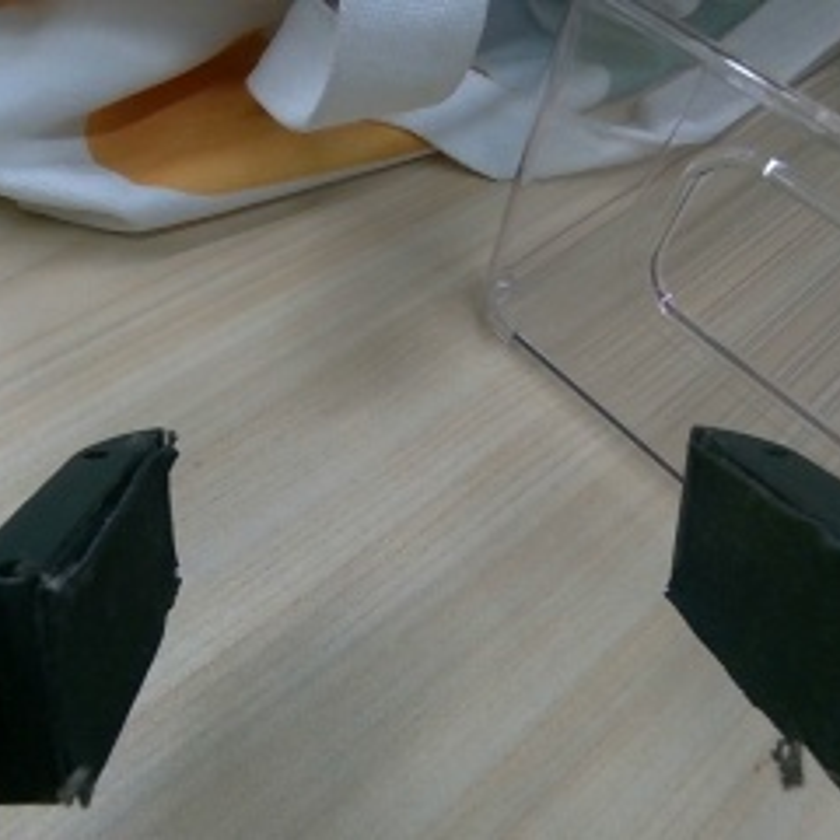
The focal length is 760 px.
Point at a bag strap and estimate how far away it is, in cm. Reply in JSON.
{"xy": [369, 57], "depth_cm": 14.2}
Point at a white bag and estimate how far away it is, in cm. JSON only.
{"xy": [141, 113], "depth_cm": 18.0}
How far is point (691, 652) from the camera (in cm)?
13.6
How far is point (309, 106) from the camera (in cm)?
14.7
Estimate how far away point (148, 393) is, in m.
0.156
